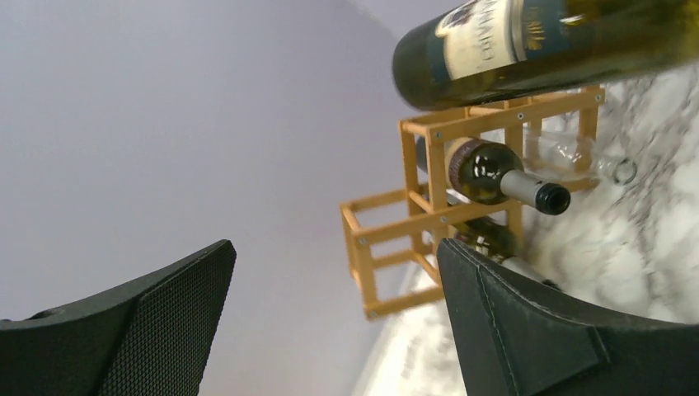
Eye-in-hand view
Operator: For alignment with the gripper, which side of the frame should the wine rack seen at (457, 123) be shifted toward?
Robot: left
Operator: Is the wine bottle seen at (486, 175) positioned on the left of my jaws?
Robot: no
